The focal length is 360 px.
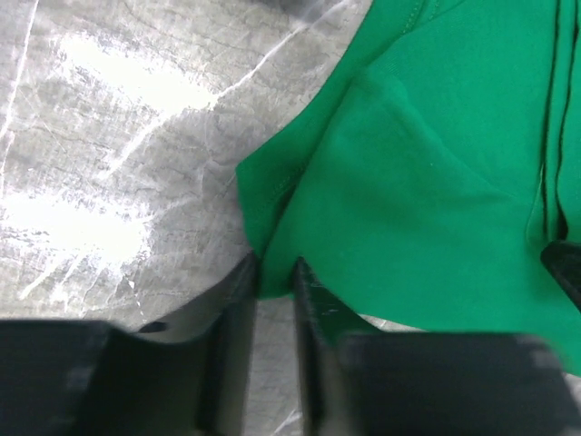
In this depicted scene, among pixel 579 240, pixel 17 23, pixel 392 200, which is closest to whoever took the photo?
pixel 17 23

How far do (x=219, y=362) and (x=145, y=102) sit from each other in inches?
4.11

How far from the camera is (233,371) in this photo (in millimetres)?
81

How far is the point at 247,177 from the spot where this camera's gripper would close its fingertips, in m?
0.04

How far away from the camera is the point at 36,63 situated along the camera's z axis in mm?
120

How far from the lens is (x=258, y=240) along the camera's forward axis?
0.497 feet

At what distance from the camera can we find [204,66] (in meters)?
0.13

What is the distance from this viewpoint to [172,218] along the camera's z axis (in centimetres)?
14.3

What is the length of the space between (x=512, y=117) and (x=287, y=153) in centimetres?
11.1

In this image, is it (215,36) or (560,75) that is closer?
(215,36)

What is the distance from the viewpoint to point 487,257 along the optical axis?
18.0 centimetres

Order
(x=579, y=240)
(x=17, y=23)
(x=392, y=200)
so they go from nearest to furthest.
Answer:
(x=17, y=23) → (x=392, y=200) → (x=579, y=240)

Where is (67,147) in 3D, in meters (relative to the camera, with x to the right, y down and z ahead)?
(-0.080, -0.026, 0.128)

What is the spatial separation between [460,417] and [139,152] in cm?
13.4

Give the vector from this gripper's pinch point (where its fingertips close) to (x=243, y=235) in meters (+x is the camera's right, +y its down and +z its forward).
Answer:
(-0.013, -0.011, 0.003)

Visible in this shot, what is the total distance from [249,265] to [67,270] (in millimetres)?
72

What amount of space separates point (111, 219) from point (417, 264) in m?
0.14

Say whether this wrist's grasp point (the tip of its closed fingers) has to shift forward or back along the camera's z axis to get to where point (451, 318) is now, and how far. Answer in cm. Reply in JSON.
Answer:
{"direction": "forward", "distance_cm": 3.5}

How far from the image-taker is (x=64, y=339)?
3.3 centimetres

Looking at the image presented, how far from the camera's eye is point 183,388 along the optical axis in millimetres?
54

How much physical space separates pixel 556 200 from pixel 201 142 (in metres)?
0.18

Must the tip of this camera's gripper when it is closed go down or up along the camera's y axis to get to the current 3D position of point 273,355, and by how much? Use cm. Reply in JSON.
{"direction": "down", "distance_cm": 4.7}

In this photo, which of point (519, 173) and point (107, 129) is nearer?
point (107, 129)

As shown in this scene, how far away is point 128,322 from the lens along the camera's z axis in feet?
0.48

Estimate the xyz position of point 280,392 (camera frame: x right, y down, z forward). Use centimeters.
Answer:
(-0.4, 8.5, 17.4)

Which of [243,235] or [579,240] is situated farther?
[579,240]

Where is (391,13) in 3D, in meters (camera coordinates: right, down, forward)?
(0.043, -0.086, 0.146)
